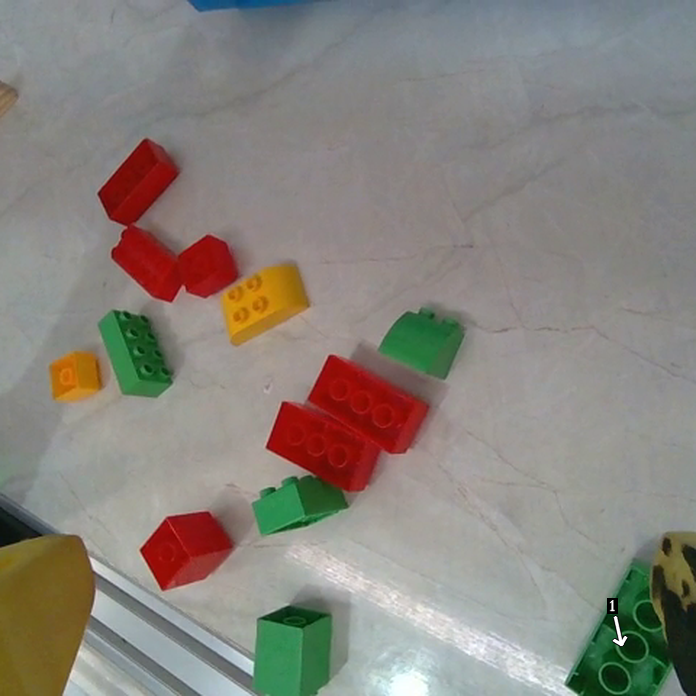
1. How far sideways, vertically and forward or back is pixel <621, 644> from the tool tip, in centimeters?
right 11.3 cm; down 15.5 cm; forward 10.0 cm
